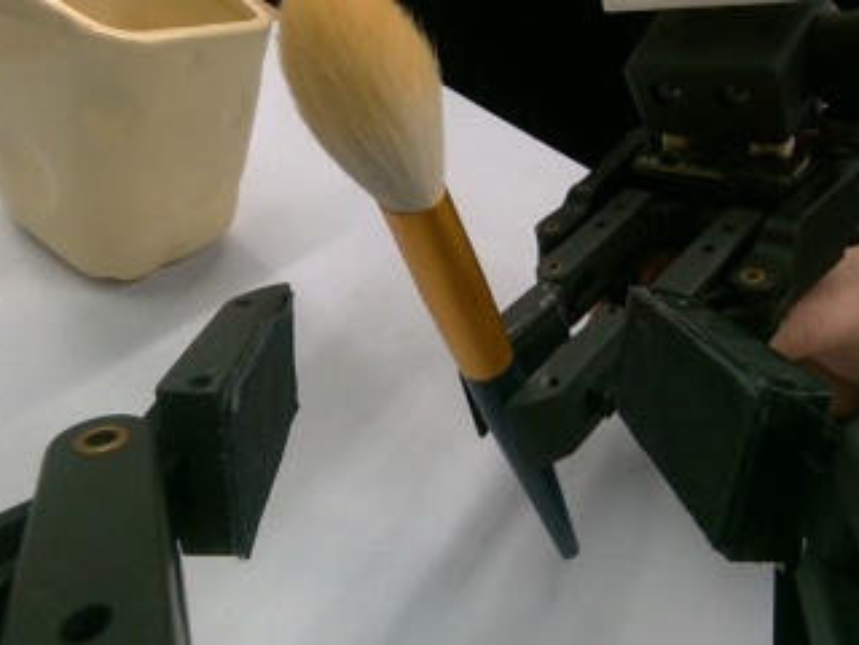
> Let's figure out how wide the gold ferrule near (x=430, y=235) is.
1.2 centimetres.
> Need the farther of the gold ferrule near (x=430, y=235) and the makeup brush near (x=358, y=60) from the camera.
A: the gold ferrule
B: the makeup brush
A
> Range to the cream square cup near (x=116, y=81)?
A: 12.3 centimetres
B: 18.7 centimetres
B
